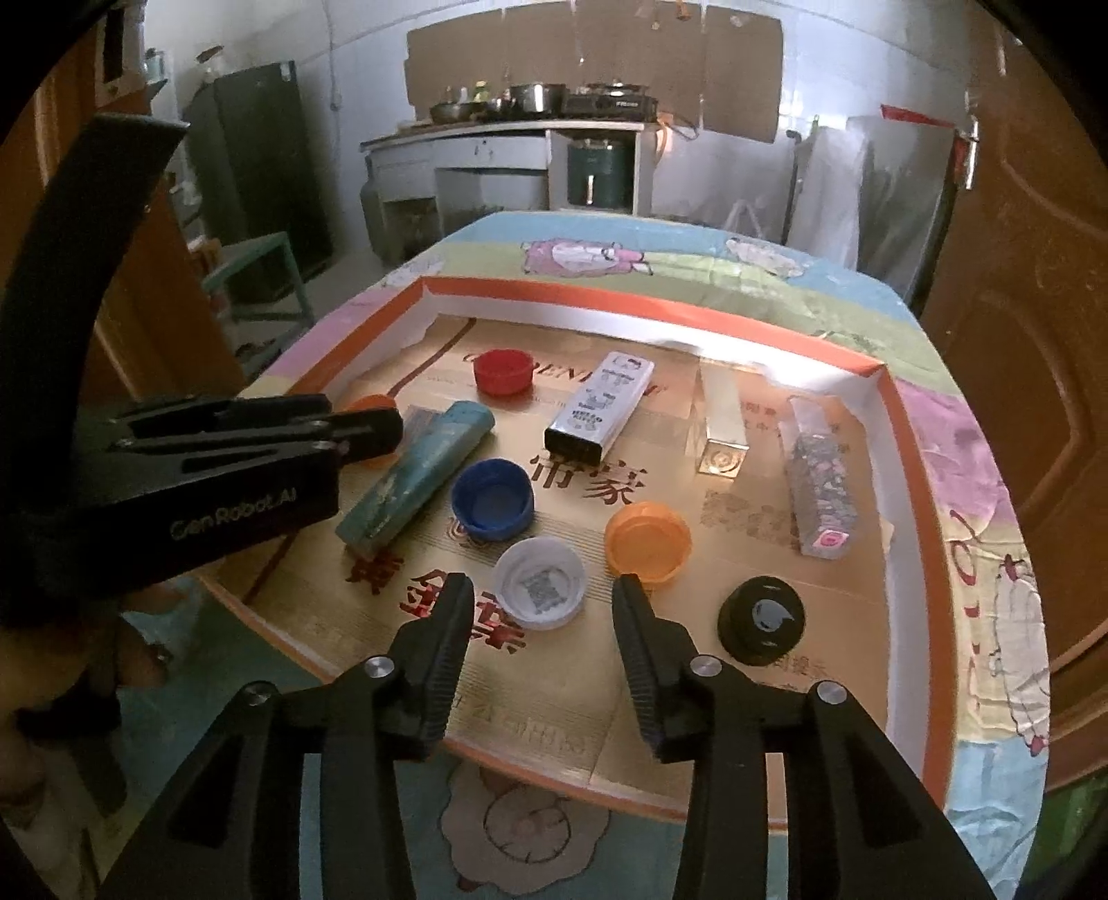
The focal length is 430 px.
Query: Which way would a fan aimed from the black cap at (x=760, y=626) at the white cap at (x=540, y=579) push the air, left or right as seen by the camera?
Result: left
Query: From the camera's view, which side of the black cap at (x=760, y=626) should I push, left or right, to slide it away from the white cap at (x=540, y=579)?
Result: left
